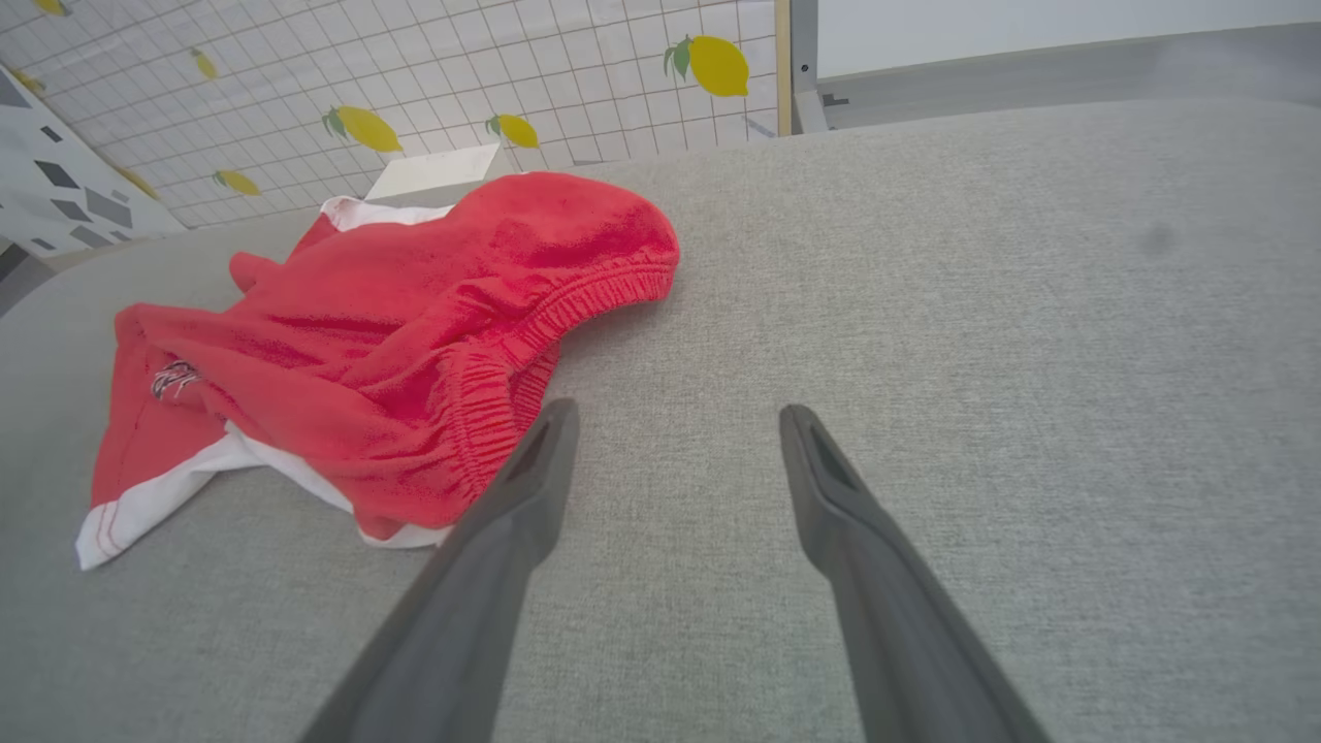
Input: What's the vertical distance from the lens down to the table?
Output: The lens's height over the table is 0.171m.
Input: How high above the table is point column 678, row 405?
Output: Point column 678, row 405 is 0.000m above the table.
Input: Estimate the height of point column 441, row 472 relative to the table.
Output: Relative to the table, the height of point column 441, row 472 is 0.030m.
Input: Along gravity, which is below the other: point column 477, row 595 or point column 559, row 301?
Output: Of point column 477, row 595 and point column 559, row 301, point column 559, row 301 is lower.
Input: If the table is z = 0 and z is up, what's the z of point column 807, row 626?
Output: Relative to the table, the height of point column 807, row 626 is 0.000m.
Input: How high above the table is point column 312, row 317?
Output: Point column 312, row 317 is 0.035m above the table.
